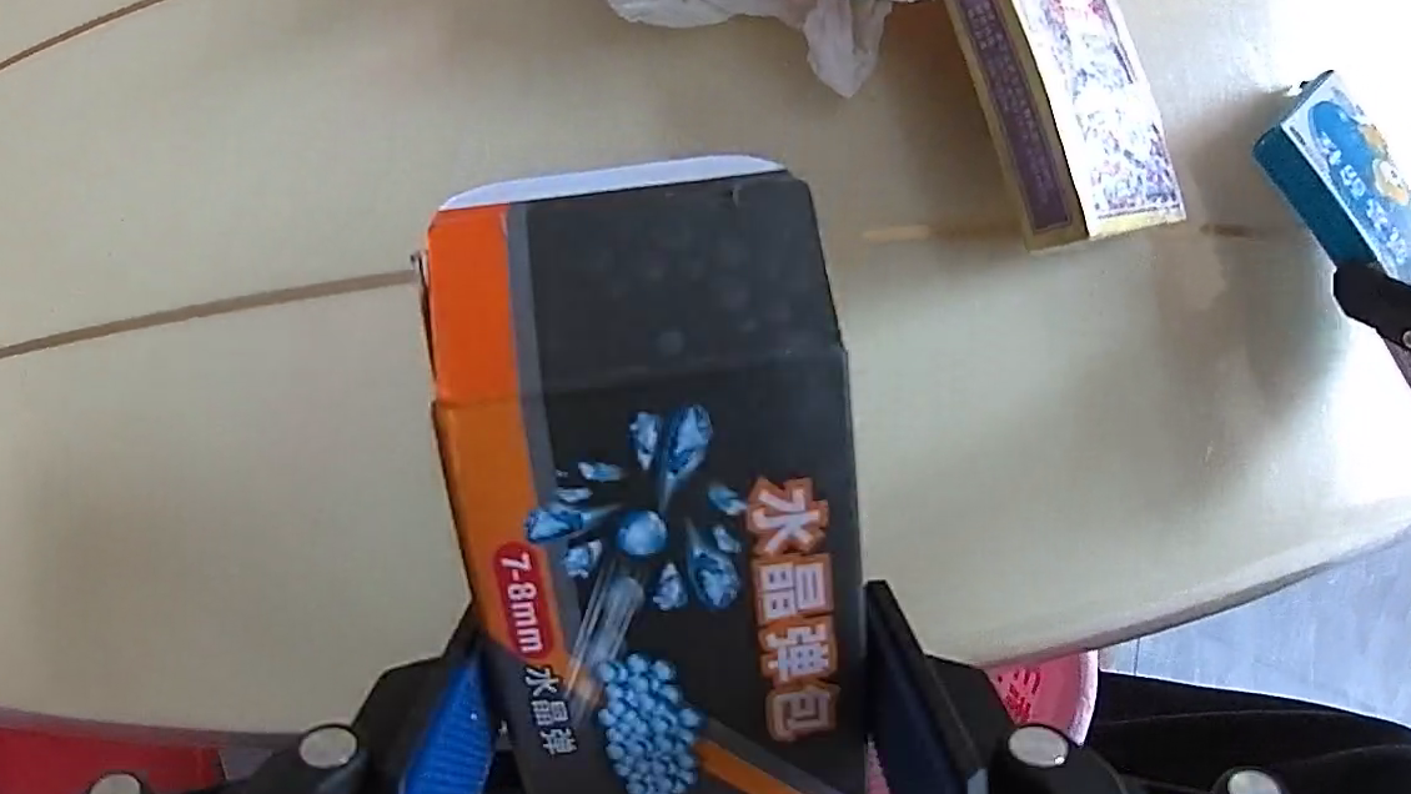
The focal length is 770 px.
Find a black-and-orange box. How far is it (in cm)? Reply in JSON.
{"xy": [643, 485], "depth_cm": 9.1}
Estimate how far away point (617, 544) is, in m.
0.092
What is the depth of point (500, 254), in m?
0.090
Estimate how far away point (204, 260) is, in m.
0.171
